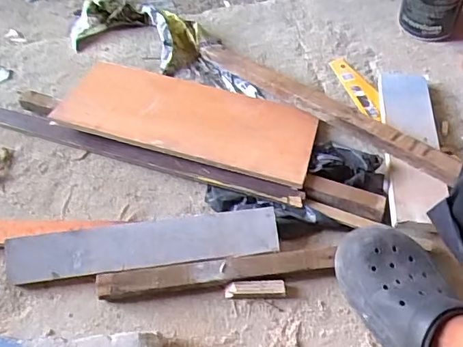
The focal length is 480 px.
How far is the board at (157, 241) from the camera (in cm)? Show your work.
Endpoints: (5, 262), (277, 227)
Real size: about 36.6 cm
Apparent size = sqrt((277 - 5)^2 + (262 - 227)^2) = 274 px
Distance from the camera = focal length * real size / apparent size = 480 * 36.6 / 274 = 64.1 cm
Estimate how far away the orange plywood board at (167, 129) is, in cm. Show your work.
Endpoints: (68, 93), (310, 156)
Real size: about 39.7 cm
Apparent size = sqrt((310 - 68)^2 + (156 - 93)^2) = 250 px
Distance from the camera = focal length * real size / apparent size = 480 * 39.7 / 250 = 76.2 cm
